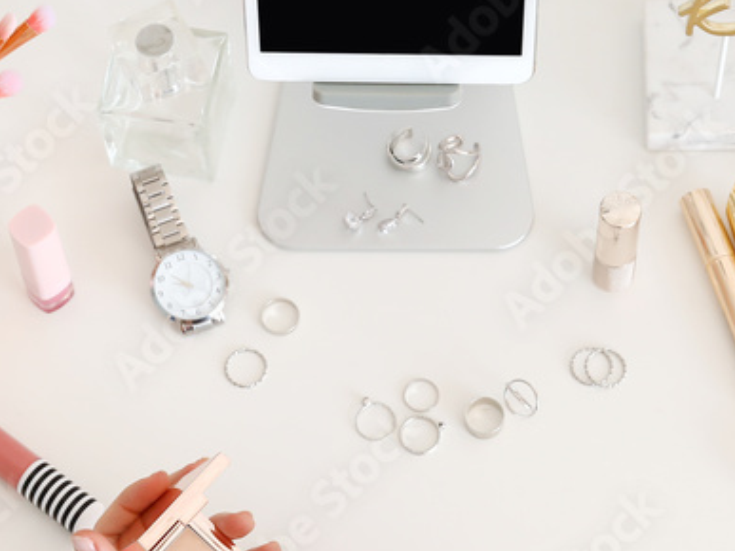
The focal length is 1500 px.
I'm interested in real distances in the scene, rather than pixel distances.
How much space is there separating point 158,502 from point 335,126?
366 millimetres

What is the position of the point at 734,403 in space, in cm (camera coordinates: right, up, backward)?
(26, -9, -106)

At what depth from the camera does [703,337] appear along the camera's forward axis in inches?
42.9

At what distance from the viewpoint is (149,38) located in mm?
1130

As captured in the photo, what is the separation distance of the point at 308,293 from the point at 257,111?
0.17 m

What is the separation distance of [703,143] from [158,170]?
420 mm

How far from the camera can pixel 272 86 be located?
1.22m

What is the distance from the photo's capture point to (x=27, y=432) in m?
1.07

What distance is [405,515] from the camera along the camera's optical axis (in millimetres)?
1029

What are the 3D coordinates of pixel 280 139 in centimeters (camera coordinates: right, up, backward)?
(-7, 11, -118)

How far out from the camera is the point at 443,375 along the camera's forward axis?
1083mm

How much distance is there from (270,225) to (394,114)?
135 mm

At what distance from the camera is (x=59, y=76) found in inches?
48.4

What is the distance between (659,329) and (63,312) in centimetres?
44

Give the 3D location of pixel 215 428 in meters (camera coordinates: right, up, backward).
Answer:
(-0.11, -0.11, -1.07)

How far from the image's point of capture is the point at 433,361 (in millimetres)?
1089

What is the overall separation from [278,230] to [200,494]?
0.90ft

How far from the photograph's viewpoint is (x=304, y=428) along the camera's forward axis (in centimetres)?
106
